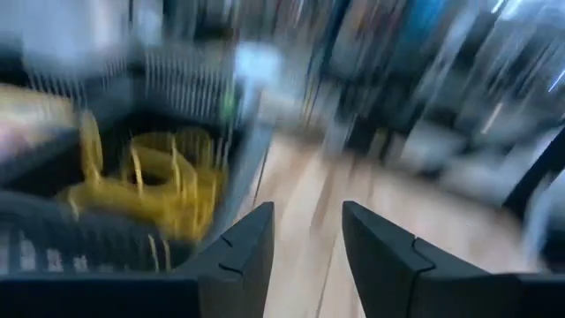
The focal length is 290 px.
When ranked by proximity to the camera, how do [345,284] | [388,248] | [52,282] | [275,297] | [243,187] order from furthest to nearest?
[345,284] → [275,297] → [243,187] → [388,248] → [52,282]

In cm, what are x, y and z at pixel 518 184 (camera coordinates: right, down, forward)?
(50.3, 4.7, 60.9)

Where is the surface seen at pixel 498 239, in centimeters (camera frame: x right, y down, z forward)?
(37.9, 13.8, 50.2)

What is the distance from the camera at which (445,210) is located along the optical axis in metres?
0.537

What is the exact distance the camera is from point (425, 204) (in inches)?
21.14

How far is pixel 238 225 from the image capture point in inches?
3.25

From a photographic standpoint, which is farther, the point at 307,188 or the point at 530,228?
the point at 530,228

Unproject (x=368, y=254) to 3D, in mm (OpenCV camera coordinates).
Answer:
(24, 27, 83)

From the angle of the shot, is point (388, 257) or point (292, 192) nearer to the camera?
point (388, 257)

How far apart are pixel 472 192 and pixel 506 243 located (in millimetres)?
147

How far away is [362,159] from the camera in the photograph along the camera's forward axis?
620mm

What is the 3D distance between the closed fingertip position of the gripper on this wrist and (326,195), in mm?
383

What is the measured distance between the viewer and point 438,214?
0.523m

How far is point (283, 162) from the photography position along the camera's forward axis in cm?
53.7

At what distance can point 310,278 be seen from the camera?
343 mm

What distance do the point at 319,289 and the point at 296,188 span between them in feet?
0.599

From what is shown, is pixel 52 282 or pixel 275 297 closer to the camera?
pixel 52 282

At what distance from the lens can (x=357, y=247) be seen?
9.0cm

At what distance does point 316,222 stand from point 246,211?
0.105 meters

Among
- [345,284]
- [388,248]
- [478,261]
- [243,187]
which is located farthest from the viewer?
[478,261]

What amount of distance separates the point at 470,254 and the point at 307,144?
1.155ft

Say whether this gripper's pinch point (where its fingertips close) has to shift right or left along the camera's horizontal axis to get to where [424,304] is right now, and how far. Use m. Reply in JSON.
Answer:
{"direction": "right", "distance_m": 0.018}

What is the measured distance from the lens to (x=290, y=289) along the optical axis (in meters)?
0.325

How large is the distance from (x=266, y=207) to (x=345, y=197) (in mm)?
413

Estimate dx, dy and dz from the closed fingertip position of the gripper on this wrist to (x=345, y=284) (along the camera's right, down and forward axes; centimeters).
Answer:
(6.4, 13.1, 23.9)

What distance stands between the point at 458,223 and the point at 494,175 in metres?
0.249

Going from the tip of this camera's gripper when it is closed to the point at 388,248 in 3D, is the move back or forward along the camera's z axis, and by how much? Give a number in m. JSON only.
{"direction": "back", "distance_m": 0.039}
